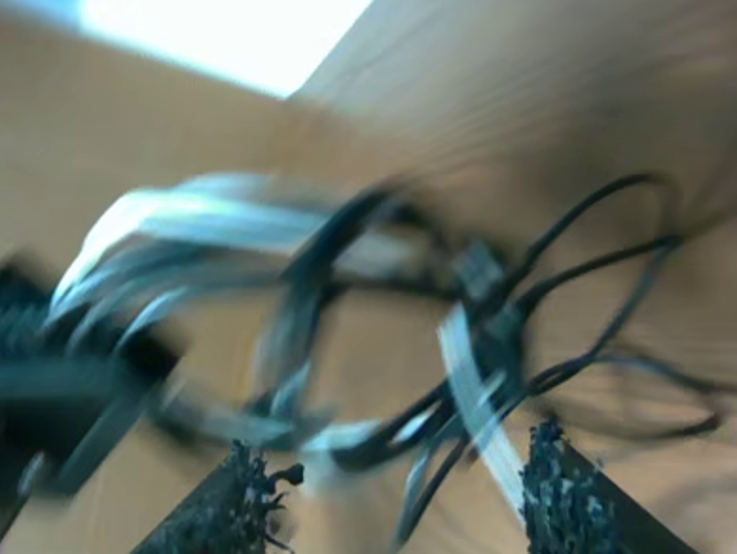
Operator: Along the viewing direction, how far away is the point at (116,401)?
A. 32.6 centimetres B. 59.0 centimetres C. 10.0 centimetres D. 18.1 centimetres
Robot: D. 18.1 centimetres
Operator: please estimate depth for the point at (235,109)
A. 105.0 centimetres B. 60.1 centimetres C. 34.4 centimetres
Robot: A. 105.0 centimetres
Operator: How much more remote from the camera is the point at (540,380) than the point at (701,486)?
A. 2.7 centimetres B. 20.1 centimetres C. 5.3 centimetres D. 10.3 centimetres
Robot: D. 10.3 centimetres
